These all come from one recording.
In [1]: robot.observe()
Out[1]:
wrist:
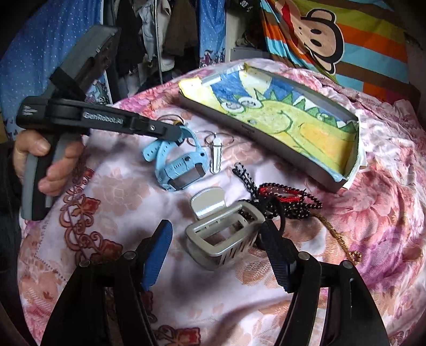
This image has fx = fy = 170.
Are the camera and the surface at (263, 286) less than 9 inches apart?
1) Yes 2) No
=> 1)
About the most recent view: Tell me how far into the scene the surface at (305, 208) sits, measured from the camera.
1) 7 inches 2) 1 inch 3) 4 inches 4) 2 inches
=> 1)
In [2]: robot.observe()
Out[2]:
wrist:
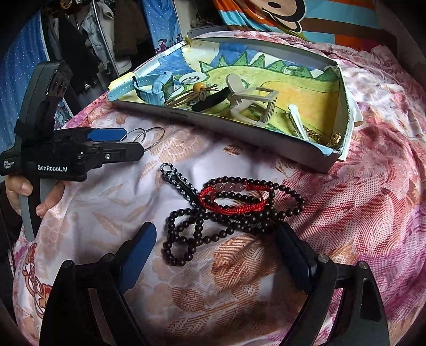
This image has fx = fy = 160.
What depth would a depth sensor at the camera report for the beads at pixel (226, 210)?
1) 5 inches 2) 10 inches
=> 1)
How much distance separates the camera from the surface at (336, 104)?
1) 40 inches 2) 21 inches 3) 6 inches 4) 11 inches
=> 3)
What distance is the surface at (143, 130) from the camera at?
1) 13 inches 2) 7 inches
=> 2)
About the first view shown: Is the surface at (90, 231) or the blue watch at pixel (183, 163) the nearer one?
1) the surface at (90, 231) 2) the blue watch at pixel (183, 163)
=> 1)
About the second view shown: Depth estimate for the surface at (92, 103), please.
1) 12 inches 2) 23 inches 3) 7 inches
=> 1)
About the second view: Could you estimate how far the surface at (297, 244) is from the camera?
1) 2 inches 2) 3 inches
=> 2)
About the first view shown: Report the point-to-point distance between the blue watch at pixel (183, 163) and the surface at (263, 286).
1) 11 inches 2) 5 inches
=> 2)
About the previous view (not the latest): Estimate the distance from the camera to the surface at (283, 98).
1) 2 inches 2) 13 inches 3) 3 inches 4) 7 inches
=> 2)
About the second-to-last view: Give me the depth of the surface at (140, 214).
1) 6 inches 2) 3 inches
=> 1)
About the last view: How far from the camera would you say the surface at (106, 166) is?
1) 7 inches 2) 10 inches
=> 1)
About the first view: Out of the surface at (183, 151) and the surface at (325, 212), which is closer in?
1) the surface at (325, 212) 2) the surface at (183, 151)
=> 1)
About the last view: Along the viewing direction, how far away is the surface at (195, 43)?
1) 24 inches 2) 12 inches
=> 2)
